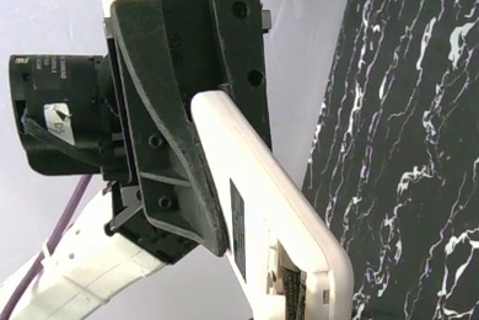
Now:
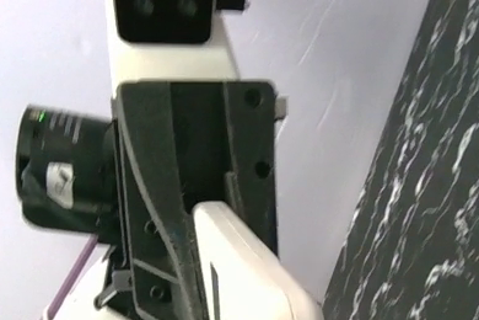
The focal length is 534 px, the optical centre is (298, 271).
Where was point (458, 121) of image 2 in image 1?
[418, 15]
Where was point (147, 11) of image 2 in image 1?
moved
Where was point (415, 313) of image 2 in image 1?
[388, 222]
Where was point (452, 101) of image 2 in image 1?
out of view
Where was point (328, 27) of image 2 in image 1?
out of view
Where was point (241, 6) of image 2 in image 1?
out of view
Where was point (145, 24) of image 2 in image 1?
moved
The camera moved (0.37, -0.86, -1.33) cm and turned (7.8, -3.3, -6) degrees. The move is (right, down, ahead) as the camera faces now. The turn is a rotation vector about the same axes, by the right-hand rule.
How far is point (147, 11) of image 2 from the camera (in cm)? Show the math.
In image 1: it moved, so can't triangulate
Depth ≈ 22.3 cm
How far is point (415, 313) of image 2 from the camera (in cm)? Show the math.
In image 1: (388, 222)
Lens distortion: small
Corrected for the turn = (388, 222) rotated by (-7.8, 3.3, 6) degrees = (421, 306)
Disparity in y = 306 − 313 = -7 px, too small to triangulate
Depth ≈ 62.2 cm
